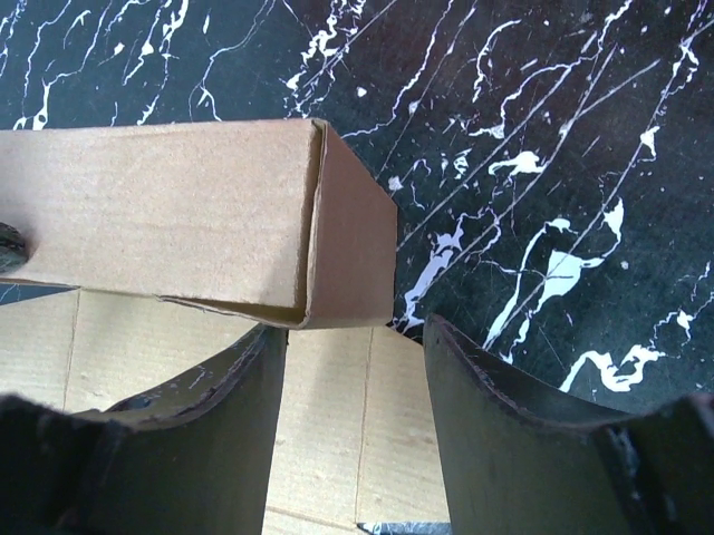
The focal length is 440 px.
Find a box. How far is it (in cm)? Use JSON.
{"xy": [257, 220], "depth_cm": 11.0}
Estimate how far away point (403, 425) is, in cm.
18.4
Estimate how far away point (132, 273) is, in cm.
12.0
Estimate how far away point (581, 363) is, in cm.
16.9
